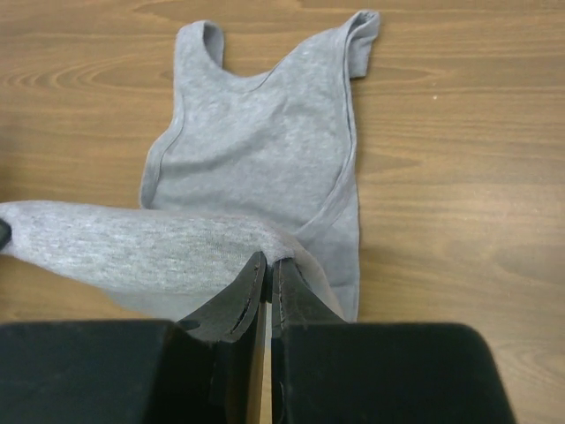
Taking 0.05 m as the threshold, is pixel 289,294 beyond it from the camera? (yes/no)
Yes
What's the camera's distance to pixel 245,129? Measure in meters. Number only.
0.327
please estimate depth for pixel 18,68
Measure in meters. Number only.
0.436
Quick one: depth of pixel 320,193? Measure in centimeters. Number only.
29.6
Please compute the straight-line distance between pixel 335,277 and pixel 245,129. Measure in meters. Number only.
0.158
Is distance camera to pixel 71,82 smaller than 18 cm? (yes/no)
No
